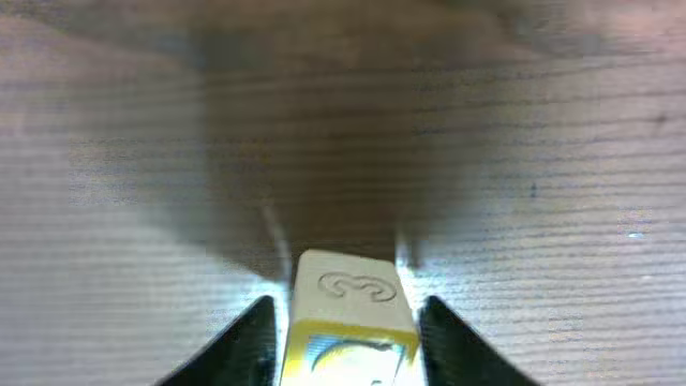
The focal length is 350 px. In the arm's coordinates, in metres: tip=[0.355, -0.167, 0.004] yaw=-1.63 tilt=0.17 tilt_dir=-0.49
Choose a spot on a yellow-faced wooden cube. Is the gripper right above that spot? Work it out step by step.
Yellow-faced wooden cube: pixel (348, 311)
Where the gripper would land: (342, 316)
Offset right in the image ≈ 0.001 m
Offset up in the image ≈ 0.009 m
Image right, in the arm's axes = (cos(yaw), sin(yaw)) = (cos(-1.63), sin(-1.63)) = (-0.059, -0.998)
Image up, in the arm's axes = (-sin(yaw), cos(yaw)) = (0.998, -0.059)
Move = offset right × image right + offset up × image up = 0.001 × (-0.059, -0.998) + 0.009 × (0.998, -0.059) = (0.009, -0.002) m
Goal = tip + move = (0.355, -0.167) + (0.009, -0.002) = (0.364, -0.169) m
Distance to move = √(0.009² + (-0.002)²) = 0.009 m
Lined up (within 0.02 m)? 0.009 < 0.02, so yes
